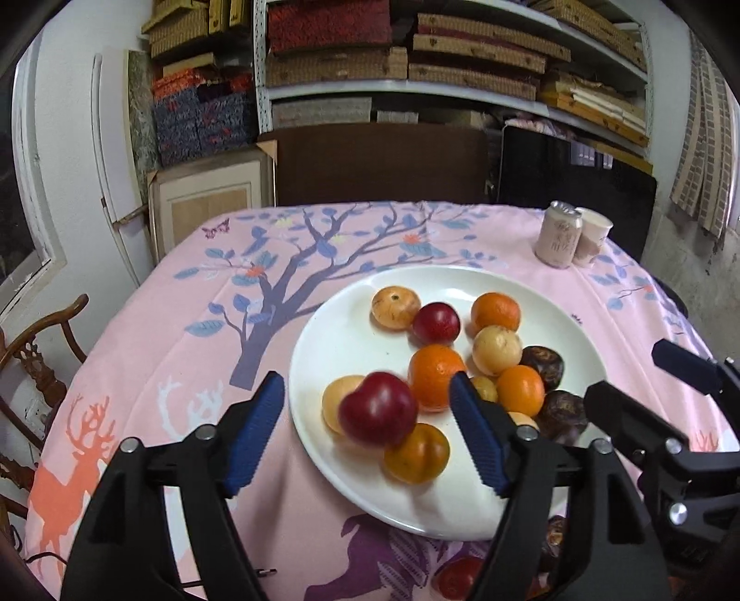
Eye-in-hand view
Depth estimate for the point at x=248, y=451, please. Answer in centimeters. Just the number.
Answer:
7.4
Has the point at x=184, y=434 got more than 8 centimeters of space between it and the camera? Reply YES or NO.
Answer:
YES.
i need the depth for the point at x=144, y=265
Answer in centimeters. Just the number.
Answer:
106.5
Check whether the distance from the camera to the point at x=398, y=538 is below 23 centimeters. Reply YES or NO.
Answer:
YES.
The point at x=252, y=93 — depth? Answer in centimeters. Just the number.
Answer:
87.1
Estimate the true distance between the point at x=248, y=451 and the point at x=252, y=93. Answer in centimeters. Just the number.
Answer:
129.5
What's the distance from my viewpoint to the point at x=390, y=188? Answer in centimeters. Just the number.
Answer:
102.7
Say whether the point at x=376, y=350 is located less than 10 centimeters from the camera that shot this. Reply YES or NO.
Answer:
NO.
